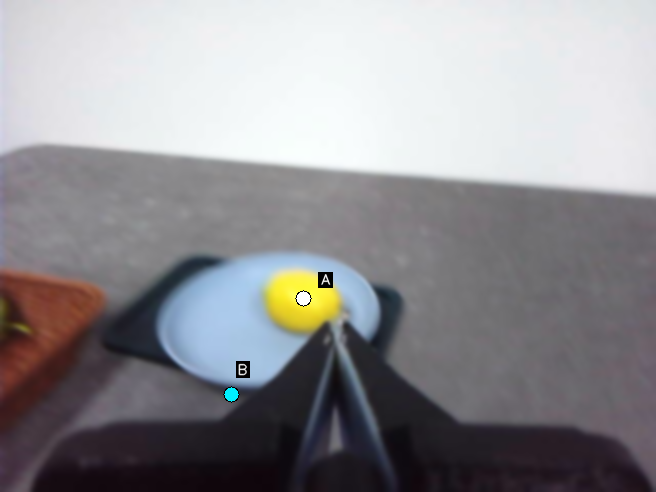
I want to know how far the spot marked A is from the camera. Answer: 40.9 cm
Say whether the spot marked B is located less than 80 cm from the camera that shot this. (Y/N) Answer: Y
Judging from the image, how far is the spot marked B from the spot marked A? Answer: 10.1 cm
